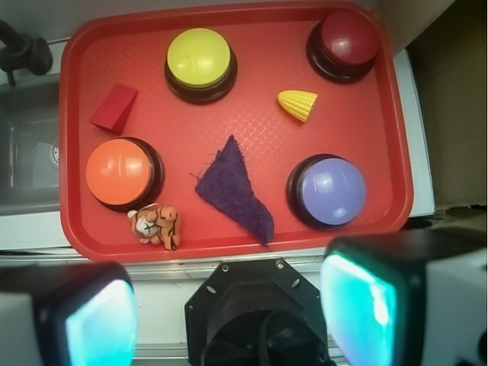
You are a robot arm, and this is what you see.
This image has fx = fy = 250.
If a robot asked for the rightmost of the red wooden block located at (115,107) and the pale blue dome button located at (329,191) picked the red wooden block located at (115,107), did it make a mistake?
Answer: yes
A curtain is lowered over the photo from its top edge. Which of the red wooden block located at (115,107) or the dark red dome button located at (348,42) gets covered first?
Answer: the dark red dome button
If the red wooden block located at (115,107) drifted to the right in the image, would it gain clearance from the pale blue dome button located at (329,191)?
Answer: no
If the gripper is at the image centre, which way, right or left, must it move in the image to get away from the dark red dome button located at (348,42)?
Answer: left
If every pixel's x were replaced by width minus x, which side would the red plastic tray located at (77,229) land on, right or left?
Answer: right
